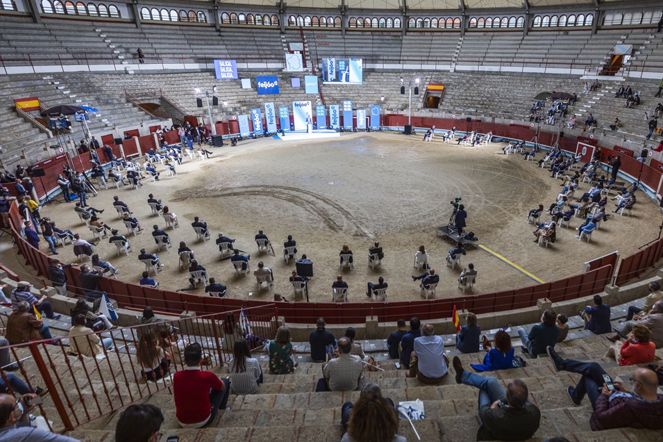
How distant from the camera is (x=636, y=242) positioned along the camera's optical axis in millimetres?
15544

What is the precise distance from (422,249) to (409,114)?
104ft

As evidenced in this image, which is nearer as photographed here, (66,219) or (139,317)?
(139,317)

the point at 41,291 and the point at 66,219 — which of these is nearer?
the point at 41,291

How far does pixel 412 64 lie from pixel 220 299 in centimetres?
4515

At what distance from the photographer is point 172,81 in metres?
42.5

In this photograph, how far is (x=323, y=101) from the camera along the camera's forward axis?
4632 cm

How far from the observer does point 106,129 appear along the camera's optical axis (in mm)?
32474

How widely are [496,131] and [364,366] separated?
1354 inches

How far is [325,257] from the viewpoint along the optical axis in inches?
616

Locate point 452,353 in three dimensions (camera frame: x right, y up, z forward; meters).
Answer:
(2.72, -2.97, 8.80)

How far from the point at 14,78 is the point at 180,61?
16113 millimetres

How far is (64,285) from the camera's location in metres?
13.2

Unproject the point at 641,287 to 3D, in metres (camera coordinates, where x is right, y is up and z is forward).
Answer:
(8.92, -1.90, 10.82)

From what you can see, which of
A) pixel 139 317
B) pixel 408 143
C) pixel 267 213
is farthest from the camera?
pixel 408 143

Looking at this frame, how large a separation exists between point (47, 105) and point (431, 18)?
40.8m

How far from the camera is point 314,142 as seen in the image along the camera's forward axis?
36.8 metres

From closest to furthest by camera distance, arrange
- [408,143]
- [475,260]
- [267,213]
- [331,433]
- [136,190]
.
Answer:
[331,433] < [475,260] < [267,213] < [136,190] < [408,143]

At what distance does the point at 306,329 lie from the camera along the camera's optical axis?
1032 centimetres

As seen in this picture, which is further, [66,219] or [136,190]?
[136,190]

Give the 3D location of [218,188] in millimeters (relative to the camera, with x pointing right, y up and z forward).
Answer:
(-6397, 1803, 24457)

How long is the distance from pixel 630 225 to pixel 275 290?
15.7 meters

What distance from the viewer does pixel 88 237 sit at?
18485mm
